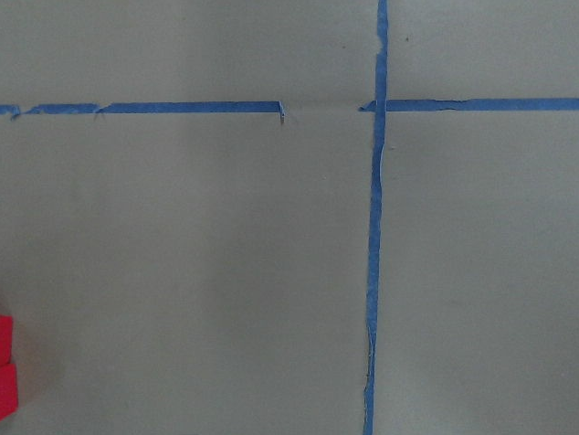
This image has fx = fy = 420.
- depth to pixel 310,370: 389 millimeters
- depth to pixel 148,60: 405 millimeters
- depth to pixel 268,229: 392 millimeters
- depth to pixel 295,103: 385 millimeters
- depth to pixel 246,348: 398 millimeters
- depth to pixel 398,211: 373 millimeters
